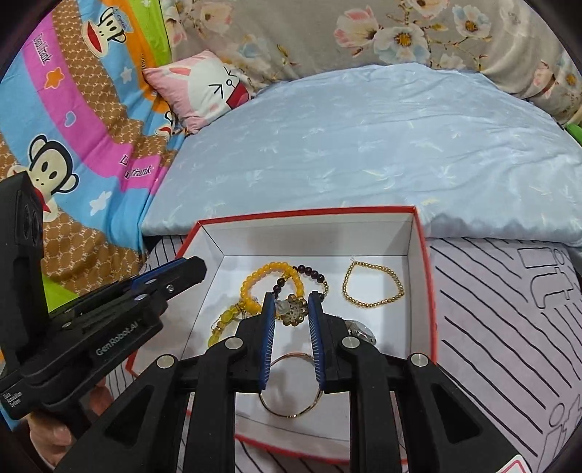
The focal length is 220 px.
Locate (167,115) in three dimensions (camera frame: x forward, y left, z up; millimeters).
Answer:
(594, 427, 444)

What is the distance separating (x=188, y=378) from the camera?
6.2 cm

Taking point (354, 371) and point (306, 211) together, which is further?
point (306, 211)

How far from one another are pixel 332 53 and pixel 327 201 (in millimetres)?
813

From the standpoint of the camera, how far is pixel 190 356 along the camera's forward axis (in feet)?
0.668

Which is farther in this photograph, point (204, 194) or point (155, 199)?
point (155, 199)

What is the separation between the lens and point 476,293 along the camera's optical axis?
0.512ft

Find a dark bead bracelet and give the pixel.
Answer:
[309,273]

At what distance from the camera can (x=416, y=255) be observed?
16.4 centimetres

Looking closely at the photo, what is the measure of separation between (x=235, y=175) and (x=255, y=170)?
0.037 meters

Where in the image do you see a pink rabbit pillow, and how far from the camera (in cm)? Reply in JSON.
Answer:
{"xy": [204, 87], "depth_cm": 62.5}

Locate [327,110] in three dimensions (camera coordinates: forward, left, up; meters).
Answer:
(0.454, -0.081, 0.313)

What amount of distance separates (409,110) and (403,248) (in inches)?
14.44

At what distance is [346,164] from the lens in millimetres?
285

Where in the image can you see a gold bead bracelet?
(373, 286)

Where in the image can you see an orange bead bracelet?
(271,278)

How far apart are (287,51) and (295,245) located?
0.882m

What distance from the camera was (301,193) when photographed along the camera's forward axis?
272 mm

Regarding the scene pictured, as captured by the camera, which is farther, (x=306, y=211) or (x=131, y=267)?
(x=131, y=267)

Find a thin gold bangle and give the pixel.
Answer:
[291, 411]

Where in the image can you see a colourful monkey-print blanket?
(73,127)

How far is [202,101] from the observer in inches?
25.28

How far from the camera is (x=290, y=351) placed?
0.602 ft
